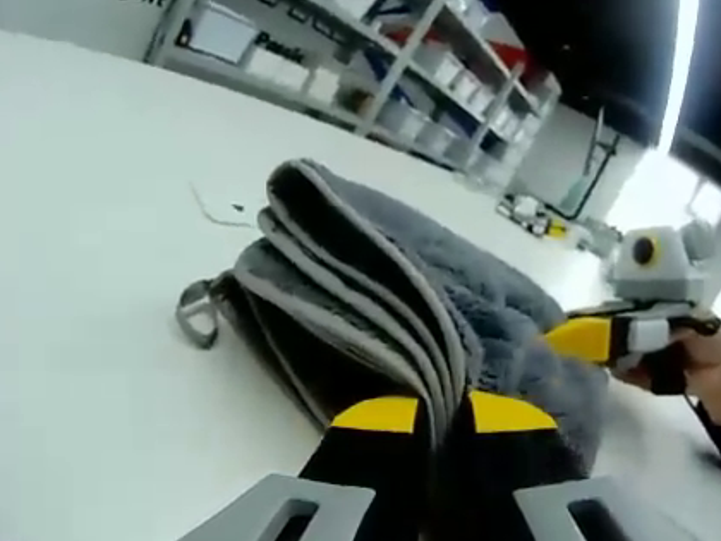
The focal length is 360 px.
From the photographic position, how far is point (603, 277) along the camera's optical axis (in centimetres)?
99.8

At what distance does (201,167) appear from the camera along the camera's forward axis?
313 mm

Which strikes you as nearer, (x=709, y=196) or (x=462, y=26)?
(x=462, y=26)

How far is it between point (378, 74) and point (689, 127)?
14.714 ft

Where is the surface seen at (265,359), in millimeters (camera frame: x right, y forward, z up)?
(-46, 165, -42)

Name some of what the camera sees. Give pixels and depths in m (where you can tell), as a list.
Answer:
- grey towel [397,277]: 0.124 m
- white table [35,251]

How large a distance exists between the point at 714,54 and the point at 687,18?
1.284 m

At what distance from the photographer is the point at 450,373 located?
0.368 ft

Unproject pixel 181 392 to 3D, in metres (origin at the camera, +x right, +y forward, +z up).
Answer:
(-0.073, 0.127, -0.049)

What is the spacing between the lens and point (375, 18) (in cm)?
243.2

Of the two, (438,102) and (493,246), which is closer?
(493,246)

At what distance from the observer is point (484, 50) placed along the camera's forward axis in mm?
2645

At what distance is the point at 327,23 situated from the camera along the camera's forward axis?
226.4 centimetres

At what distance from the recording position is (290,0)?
78.97 inches

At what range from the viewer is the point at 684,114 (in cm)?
306.0

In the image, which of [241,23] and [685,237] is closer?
[685,237]

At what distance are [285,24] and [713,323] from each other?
277.0 centimetres

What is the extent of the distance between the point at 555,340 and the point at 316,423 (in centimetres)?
13.7
